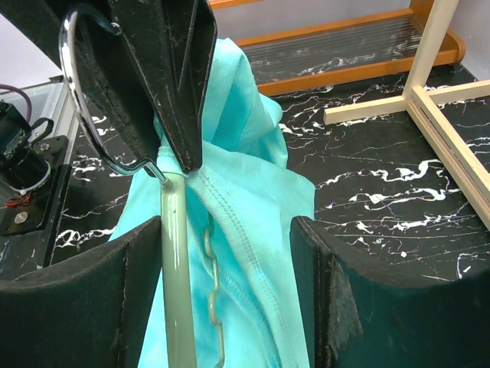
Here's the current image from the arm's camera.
**Where does the chrome hook sit laterally compared with the fingertips? Give it in centimetres. Count right as positive.**
-3.6

**Forward distance along the gripper's pointing direction, fingertips to the chrome hook? Give it in centimetres.**
1.1

